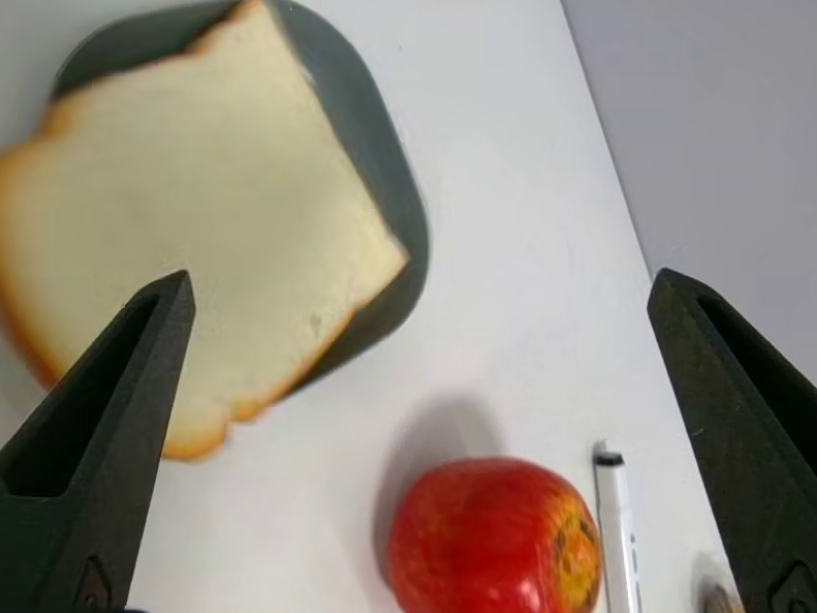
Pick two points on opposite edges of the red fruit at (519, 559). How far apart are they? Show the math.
Real span ≈ 8.4 cm
Edge pixels: (387, 546), (602, 568)
Span in the image = sqrt((602 - 387)^2 + (568 - 546)^2) = 216 px
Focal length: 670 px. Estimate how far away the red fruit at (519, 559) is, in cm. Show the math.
Distance = focal length * real span / span in the image = 670 * 8.4 / 216 = 26.1 cm
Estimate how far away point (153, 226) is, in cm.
18.9
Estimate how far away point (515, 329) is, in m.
0.35
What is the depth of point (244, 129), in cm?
21.5
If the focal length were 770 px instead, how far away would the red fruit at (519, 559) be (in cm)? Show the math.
Distance = focal length * real span / span in the image = 770 * 8.4 / 216 = 29.9 cm
